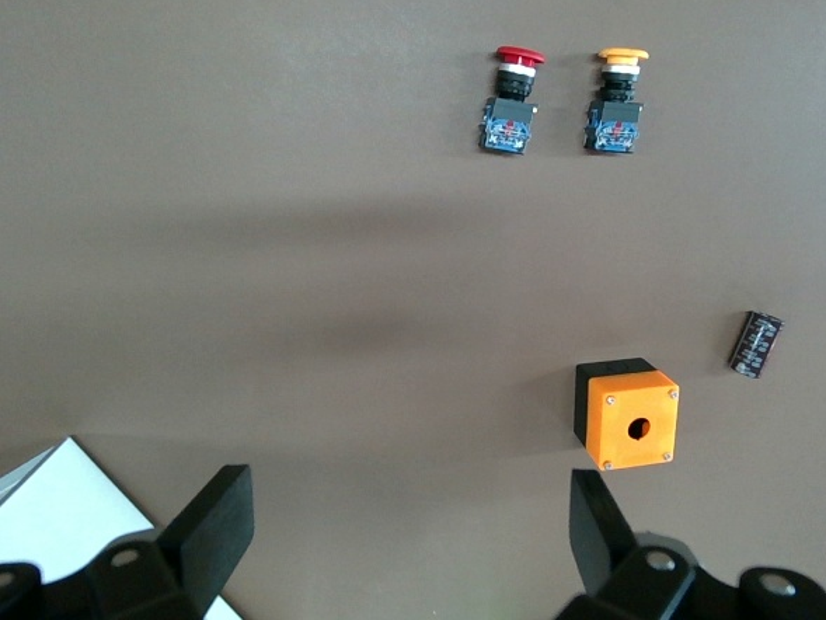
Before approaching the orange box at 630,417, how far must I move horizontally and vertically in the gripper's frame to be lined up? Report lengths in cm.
It's 17.1 cm to the right and 9.3 cm down in the gripper's frame.

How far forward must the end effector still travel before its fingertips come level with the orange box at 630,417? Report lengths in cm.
About 30.5 cm.

